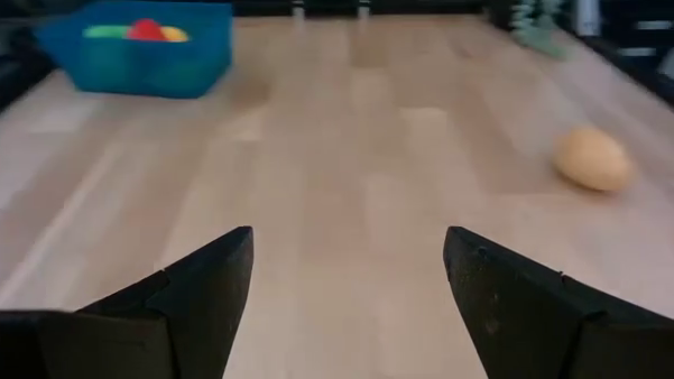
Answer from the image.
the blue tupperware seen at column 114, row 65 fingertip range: 38.2 centimeters.
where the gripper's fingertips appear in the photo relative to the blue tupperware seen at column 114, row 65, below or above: Below.
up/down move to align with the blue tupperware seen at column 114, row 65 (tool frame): Up: 4.0 centimeters.
